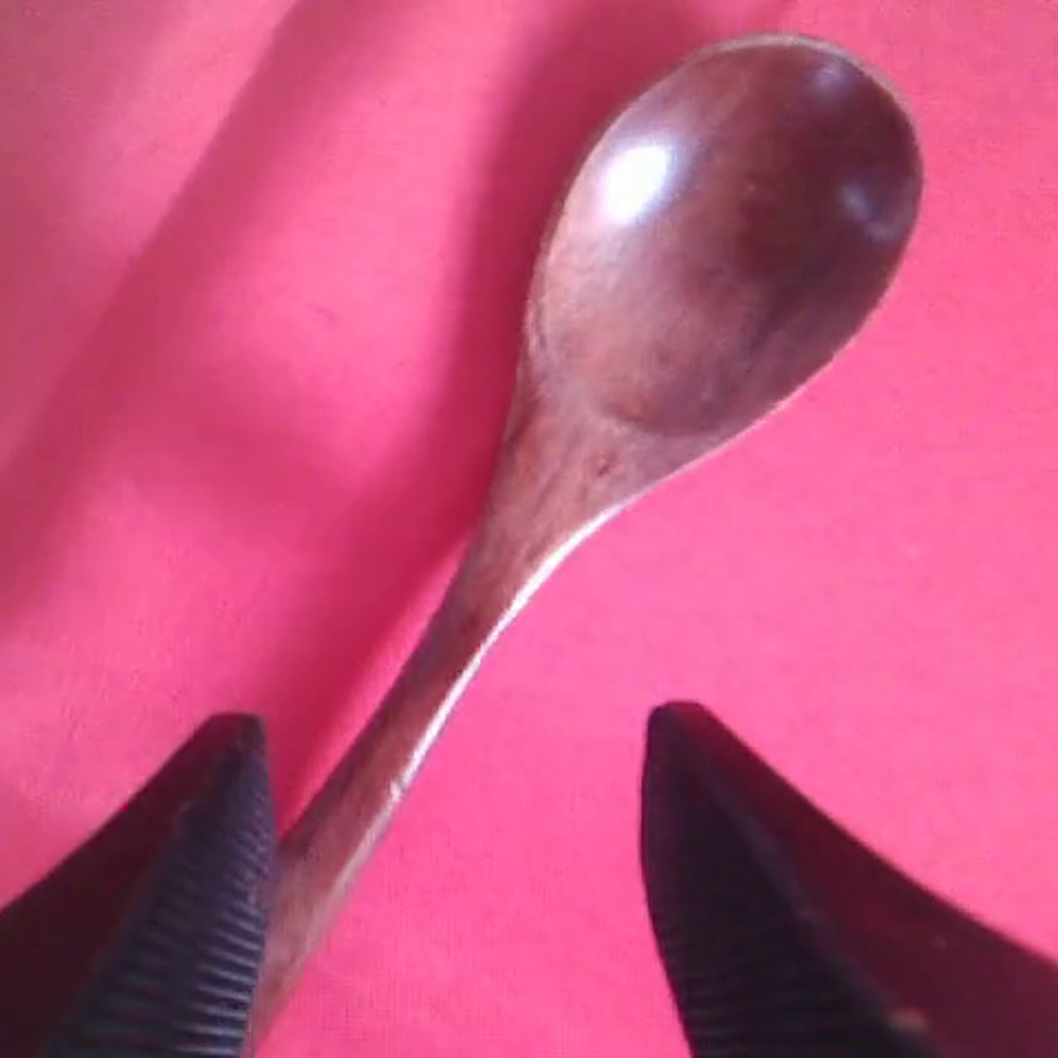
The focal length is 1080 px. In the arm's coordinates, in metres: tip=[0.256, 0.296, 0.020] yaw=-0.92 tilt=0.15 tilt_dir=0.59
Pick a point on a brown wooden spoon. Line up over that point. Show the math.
Brown wooden spoon: pixel (710, 245)
Going straight down, the gripper lands at: (448, 719)
Offset right in the picture ~ 0.032 m
Offset up in the picture ~ 0.060 m
Picture right, in the arm's axes = (cos(yaw), sin(yaw)) = (cos(-0.92), sin(-0.92)) = (0.606, -0.796)
Picture up, in the arm's axes = (-sin(yaw), cos(yaw)) = (0.796, 0.606)
Move = offset right * picture right + offset up * picture up = 0.032 * (0.606, -0.796) + 0.060 * (0.796, 0.606) = (0.067, 0.011) m
Target = tip + move = (0.256, 0.296) + (0.067, 0.011) = (0.323, 0.307) m
Length of the move = sqrt(0.067**2 + 0.011**2) = 0.068 m
Already lined up (within 0.02 m)? 0.068 >= 0.02, so no
